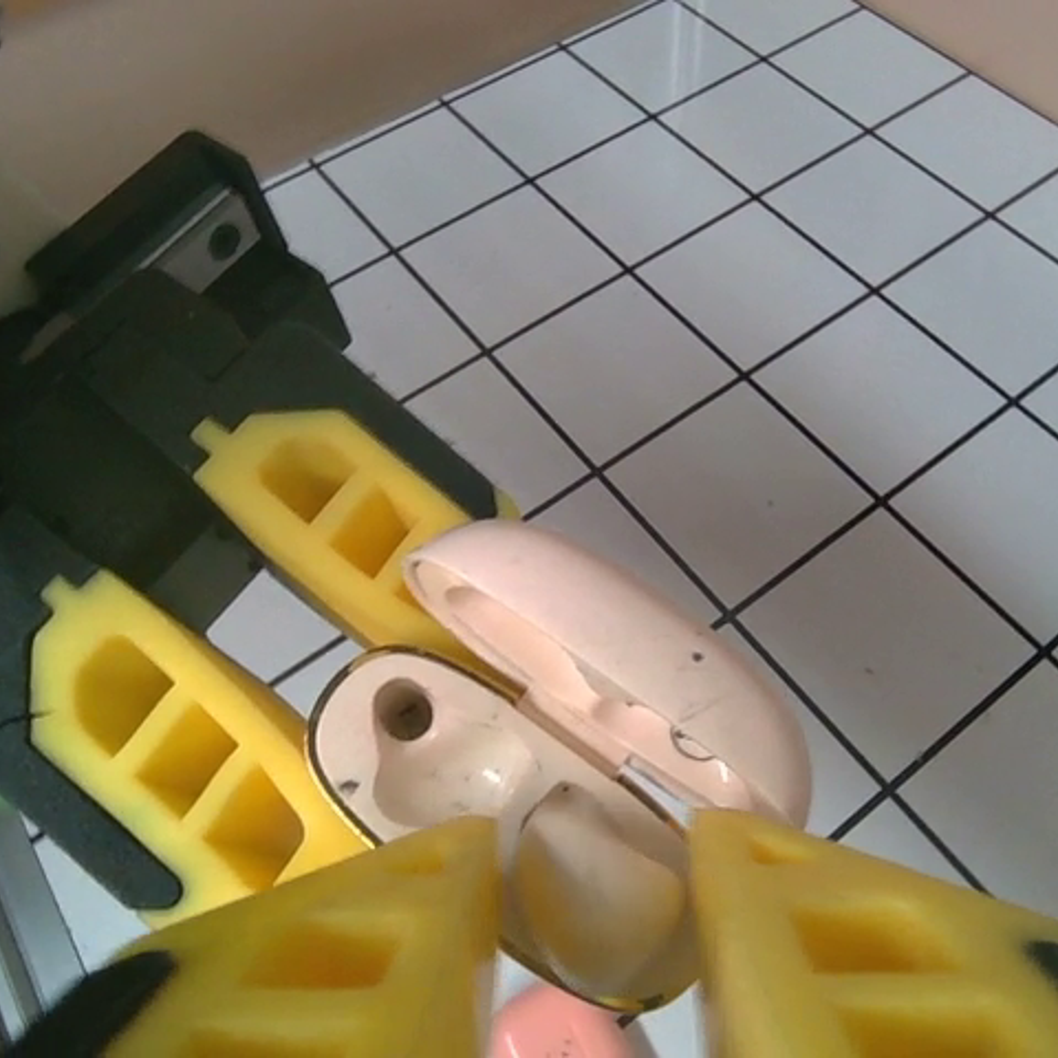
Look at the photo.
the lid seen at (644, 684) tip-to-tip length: 4.9 centimeters
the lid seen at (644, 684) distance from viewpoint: 8.8 centimeters
